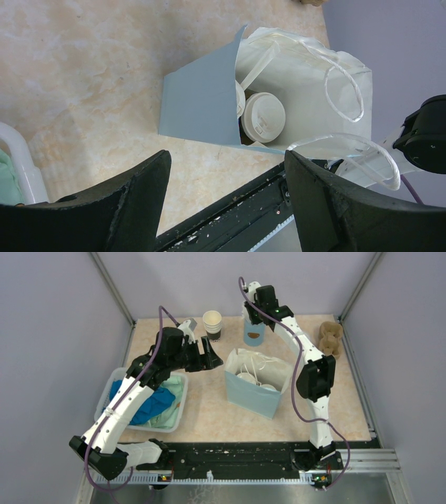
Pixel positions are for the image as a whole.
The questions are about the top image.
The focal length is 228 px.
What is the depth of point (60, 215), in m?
0.051
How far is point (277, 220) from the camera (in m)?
0.579
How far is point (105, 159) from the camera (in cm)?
37.4
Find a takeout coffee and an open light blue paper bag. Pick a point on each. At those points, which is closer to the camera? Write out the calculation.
Takeout coffee: pixel (263, 117), depth ~ 39.6 cm
Open light blue paper bag: pixel (199, 104), depth ~ 27.5 cm
Comparison: 27.5 < 39.6
Answer: open light blue paper bag
